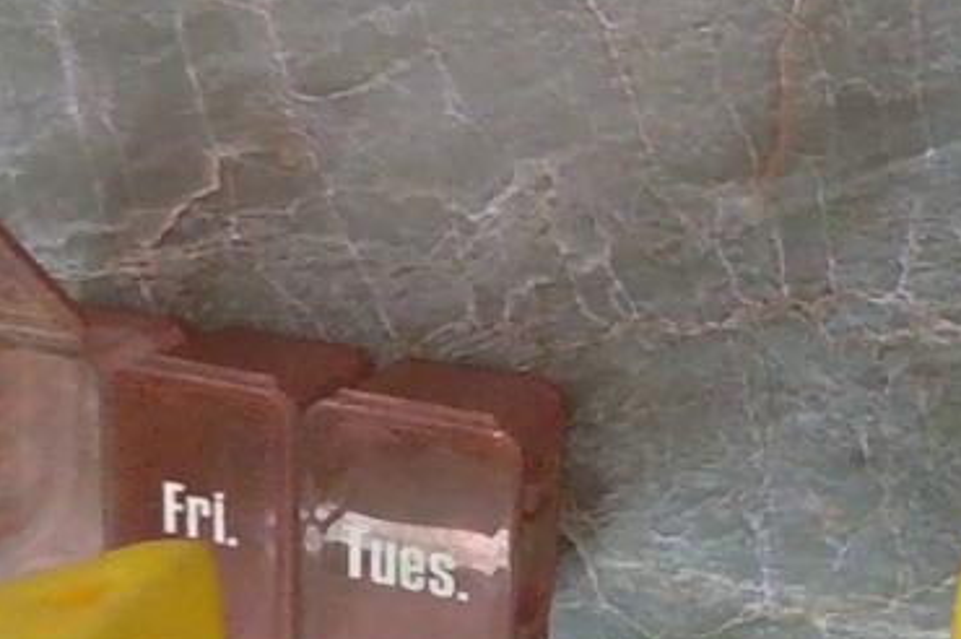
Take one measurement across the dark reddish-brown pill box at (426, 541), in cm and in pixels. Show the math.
Physical span ≈ 3.1 cm
Endpoints: (305, 537), (557, 547)
Apparent span = sqrt((557 - 305)^2 + (547 - 537)^2) = 252 px
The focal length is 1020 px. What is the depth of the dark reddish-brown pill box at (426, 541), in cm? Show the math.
Distance from the camera = focal length * physical span / apparent span = 1020 * 3.1 / 252 = 12.5 cm
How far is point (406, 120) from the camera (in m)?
0.136
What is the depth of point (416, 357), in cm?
14.1
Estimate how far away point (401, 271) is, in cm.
14.0
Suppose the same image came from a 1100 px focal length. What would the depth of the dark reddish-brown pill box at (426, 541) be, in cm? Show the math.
Distance from the camera = focal length * physical span / apparent span = 1100 * 3.1 / 252 = 13.5 cm
